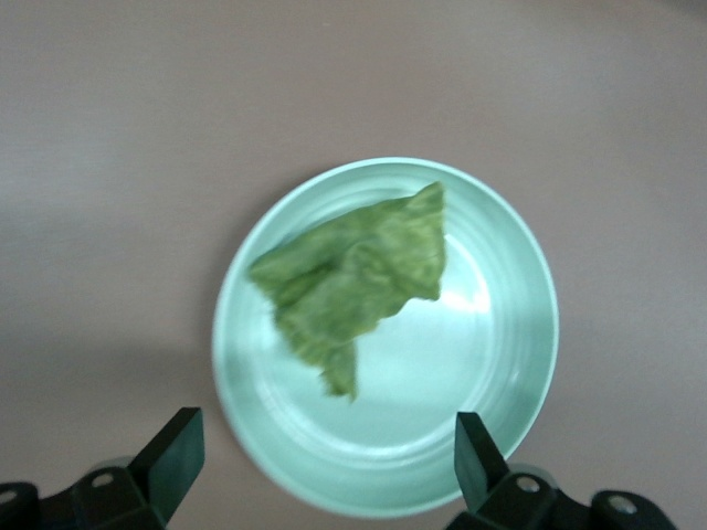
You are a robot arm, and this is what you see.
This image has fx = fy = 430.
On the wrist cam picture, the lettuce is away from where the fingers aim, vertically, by 50 millimeters up.
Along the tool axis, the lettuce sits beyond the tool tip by 72 millimeters.
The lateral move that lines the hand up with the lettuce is 12 millimeters right.
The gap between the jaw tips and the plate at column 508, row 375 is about 149 millimeters.
